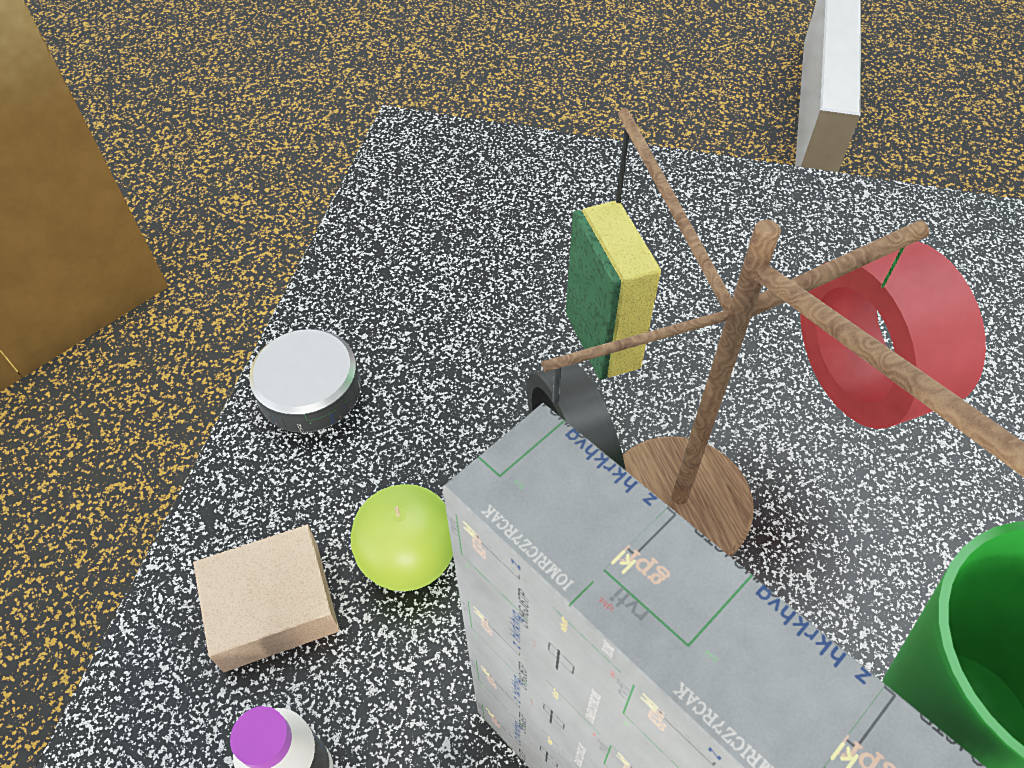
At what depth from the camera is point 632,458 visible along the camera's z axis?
0.652 metres

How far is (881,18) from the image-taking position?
2.436 meters

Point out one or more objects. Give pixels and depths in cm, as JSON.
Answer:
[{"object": "bottle", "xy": [276, 741], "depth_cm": 45.2}]

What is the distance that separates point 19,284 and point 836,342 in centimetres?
154.1

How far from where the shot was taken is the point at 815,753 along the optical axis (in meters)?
0.250

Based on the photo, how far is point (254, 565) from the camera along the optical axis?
0.581 meters

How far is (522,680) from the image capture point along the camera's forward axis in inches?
15.65

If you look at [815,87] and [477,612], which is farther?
[815,87]

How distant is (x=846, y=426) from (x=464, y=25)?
2.088m

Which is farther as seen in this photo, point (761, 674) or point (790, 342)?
point (790, 342)

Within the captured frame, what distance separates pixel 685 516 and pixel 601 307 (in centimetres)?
17.1

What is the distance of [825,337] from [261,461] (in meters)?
0.431

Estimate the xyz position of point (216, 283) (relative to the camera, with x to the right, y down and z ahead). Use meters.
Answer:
(-0.651, -0.221, 1.866)

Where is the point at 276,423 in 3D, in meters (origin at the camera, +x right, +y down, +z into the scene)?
(-0.189, 0.032, 0.678)

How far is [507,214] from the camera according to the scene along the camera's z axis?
828 millimetres

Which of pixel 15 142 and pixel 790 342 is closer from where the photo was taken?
pixel 790 342

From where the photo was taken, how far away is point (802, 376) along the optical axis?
2.337 feet

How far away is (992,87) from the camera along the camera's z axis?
2246 millimetres
